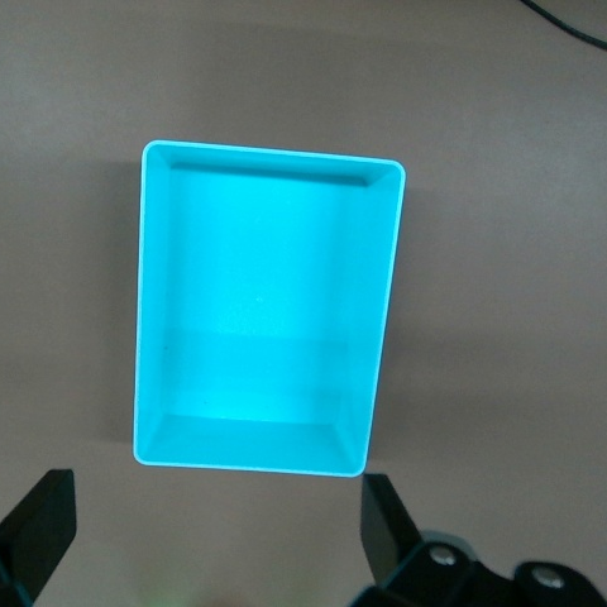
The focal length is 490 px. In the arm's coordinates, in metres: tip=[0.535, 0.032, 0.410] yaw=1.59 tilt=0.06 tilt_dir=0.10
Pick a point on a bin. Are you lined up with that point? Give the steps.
Bin: at (149, 316)
Going straight down, the gripper lands at: (239, 293)
Gap right in the image ≈ -0.092 m
Gap up in the image ≈ -0.011 m
Image right, in the arm's axes = (cos(yaw), sin(yaw)) = (cos(1.59), sin(1.59)) = (-0.019, 1.000)
Image up, in the arm's axes = (-sin(yaw), cos(yaw)) = (-1.000, -0.019)
Move = gap right · image right + gap up · image up = -0.092 · (-0.019, 1.000) + (-0.011) · (-1.000, -0.019) = (0.013, -0.092) m
New position = tip + move = (0.535, 0.032) + (0.013, -0.092) = (0.548, -0.060) m
Length of the move = √(0.013² + (-0.092)²) = 0.093 m
Lined up (within 0.02 m)? 0.093 ≥ 0.02, so no
